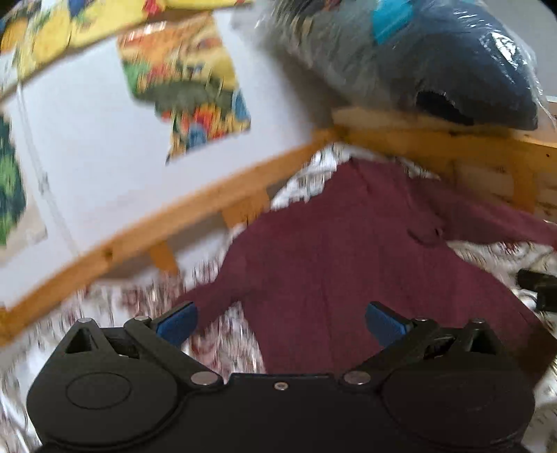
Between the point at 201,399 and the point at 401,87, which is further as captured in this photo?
the point at 401,87

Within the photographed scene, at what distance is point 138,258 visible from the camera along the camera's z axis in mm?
551

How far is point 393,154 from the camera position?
19.00 inches

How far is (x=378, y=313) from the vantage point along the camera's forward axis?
118 millimetres

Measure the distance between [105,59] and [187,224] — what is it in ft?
1.623

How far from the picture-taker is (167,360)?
0.065 meters

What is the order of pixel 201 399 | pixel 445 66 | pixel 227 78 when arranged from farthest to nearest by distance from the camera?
pixel 227 78
pixel 445 66
pixel 201 399

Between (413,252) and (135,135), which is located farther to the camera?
(135,135)

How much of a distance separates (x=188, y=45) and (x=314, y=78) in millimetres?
336

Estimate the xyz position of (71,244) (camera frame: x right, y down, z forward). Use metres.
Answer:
(-0.560, 0.010, 0.529)

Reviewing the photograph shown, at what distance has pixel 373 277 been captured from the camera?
324mm

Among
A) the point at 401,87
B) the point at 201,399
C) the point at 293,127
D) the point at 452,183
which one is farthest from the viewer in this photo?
the point at 293,127

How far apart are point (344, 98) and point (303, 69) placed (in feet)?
0.458

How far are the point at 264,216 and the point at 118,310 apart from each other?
15.10 inches

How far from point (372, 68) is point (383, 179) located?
0.625ft

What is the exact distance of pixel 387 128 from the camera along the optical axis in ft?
1.590

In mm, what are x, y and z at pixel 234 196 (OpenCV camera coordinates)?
(-103, -98, 562)

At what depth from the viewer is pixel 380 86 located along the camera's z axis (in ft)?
1.173

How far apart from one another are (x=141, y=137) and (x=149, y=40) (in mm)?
261

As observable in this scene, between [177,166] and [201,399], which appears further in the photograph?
[177,166]

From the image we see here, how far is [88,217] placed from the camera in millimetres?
529

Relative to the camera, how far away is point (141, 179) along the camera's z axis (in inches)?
21.63

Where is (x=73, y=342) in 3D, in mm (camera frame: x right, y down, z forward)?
(-74, 36, 65)
